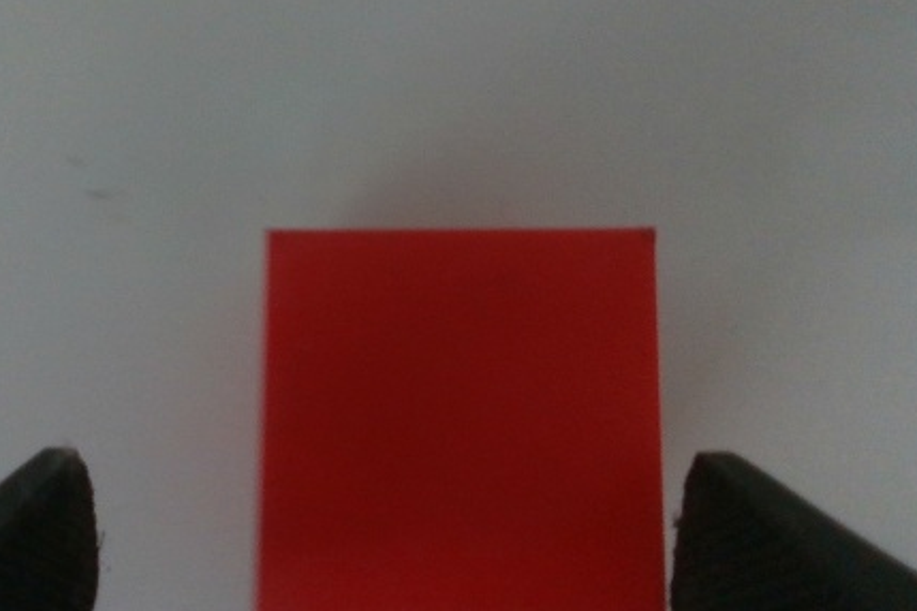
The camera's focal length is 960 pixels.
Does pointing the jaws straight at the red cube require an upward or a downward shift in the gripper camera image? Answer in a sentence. Judging by the wrist camera, the tool tip reaches alignment with the red cube by moving up.
